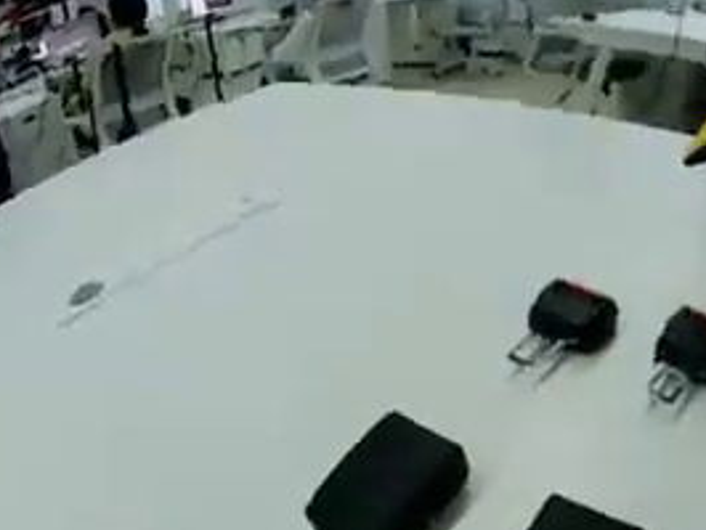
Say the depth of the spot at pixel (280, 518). It's about 10.9 in away.
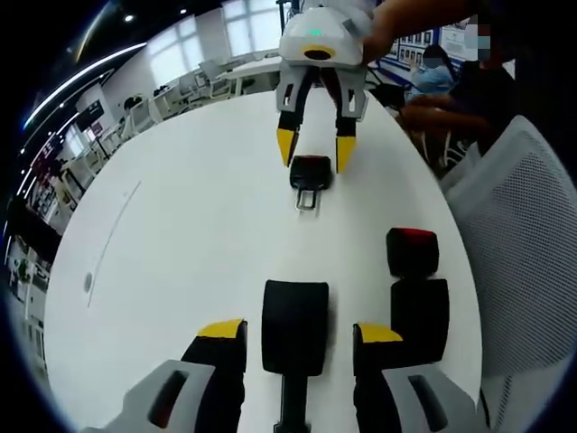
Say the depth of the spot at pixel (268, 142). It's about 12.9 in away.
